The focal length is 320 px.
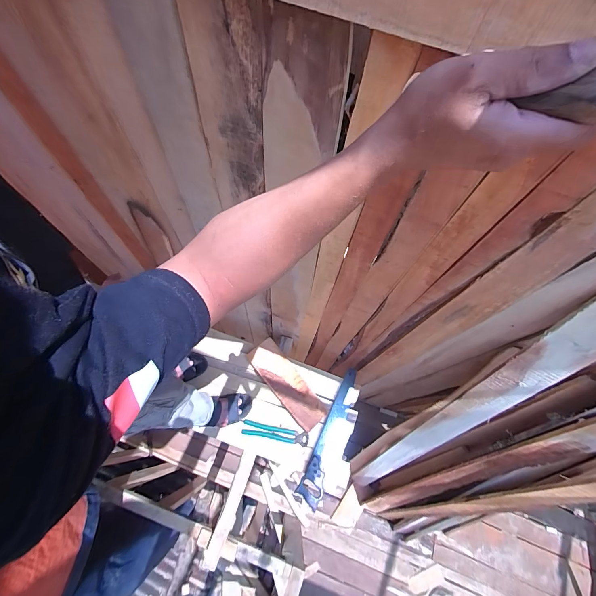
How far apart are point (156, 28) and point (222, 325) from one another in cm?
132.0

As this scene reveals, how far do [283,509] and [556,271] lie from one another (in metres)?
1.80

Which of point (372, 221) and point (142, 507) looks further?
point (142, 507)

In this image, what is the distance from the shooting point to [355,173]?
0.24m

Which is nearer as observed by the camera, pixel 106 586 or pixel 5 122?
pixel 5 122

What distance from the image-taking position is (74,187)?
2.874ft

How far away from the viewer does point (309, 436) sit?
118.3 centimetres

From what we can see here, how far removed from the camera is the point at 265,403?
4.016ft

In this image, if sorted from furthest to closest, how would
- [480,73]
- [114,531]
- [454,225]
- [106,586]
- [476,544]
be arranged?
[476,544]
[114,531]
[106,586]
[454,225]
[480,73]

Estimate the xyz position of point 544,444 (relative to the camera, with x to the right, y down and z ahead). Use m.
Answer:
(0.630, 0.374, 0.820)

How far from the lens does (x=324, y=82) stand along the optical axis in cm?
40.3

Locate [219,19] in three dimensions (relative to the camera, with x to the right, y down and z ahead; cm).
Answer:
(-9.1, -32.0, 36.9)

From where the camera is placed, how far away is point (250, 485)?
1.91 metres

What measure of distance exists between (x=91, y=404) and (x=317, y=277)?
64.7cm

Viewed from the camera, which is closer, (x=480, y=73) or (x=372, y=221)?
(x=480, y=73)

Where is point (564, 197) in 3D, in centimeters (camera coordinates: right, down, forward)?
(33.7, -12.7, 40.6)

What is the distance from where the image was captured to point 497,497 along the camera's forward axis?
1021 millimetres

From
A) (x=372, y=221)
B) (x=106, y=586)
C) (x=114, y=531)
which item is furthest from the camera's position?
(x=114, y=531)

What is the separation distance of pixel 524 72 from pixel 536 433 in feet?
3.16

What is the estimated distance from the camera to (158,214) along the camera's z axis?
827mm

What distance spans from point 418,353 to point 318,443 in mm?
499

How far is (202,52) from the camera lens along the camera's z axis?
0.41m

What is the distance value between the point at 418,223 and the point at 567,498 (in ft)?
2.82
